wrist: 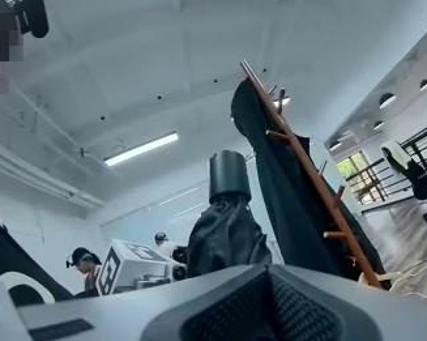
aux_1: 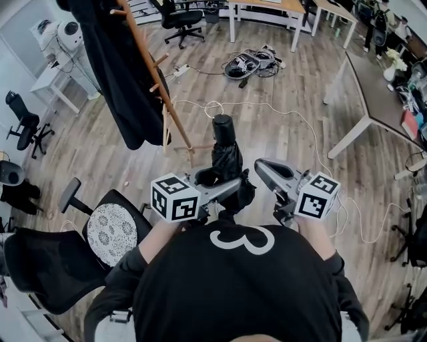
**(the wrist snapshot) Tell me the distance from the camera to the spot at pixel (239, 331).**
0.06 m

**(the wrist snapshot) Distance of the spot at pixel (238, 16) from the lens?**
2.60 m

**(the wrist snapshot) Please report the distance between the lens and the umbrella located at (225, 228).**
0.15 m

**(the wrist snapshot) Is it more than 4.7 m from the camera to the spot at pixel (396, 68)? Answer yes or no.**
no

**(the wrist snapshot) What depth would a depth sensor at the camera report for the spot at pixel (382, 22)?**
1.87 m

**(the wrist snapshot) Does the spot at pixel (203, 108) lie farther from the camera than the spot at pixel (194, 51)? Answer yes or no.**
yes

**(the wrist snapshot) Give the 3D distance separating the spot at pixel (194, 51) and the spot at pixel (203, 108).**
1.30 m

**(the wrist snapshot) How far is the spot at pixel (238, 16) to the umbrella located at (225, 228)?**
3.45 m

